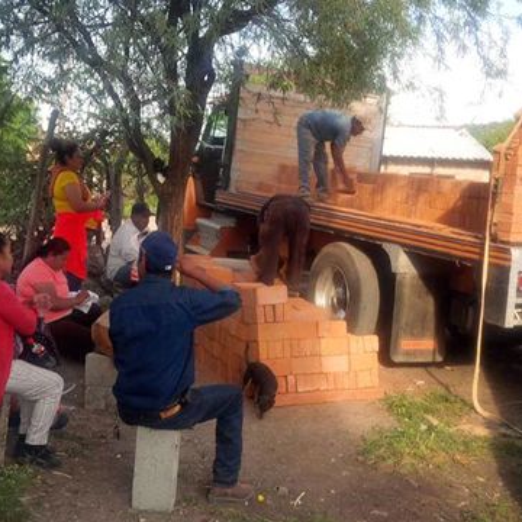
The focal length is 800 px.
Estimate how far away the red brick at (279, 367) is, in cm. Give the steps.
Opposite edges: (261, 361), (291, 359)
True span ~ 22.4 cm
Span in the image = sqrt((291 - 261)**2 + (361 - 359)**2) = 30 px
Depth = focal length * true span / span in the image = 800 * 22.4 / 30 = 597.3 cm
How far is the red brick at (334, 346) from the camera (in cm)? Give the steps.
Opposite edges: (320, 346), (348, 344)
True span ~ 21.6 cm
Span in the image = sqrt((348 - 320)**2 + (346 - 344)**2) = 28 px
Depth = focal length * true span / span in the image = 800 * 21.6 / 28 = 617.1 cm
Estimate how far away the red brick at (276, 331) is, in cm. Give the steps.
Opposite edges: (256, 332), (292, 330)
True span ~ 25.5 cm
Span in the image = sqrt((292 - 256)**2 + (332 - 330)**2) = 36 px
Depth = focal length * true span / span in the image = 800 * 25.5 / 36 = 566.7 cm
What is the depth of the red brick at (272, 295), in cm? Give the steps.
Opposite edges: (256, 294), (288, 294)
True span ~ 23.3 cm
Span in the image = 288 - 256 = 32 px
Depth = focal length * true span / span in the image = 800 * 23.3 / 32 = 582.5 cm
